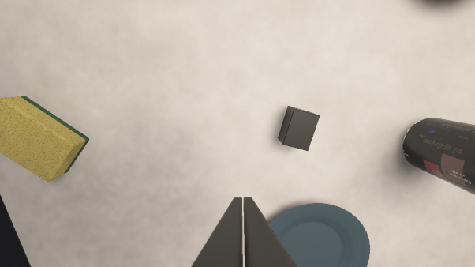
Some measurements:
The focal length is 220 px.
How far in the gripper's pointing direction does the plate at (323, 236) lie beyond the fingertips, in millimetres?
about 141 mm
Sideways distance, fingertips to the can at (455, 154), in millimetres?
204 mm to the right
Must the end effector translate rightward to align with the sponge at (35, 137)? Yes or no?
no
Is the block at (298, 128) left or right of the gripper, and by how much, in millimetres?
62 mm to the right
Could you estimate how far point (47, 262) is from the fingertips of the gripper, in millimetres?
about 342 mm
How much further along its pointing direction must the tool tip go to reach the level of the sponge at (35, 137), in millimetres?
about 113 mm
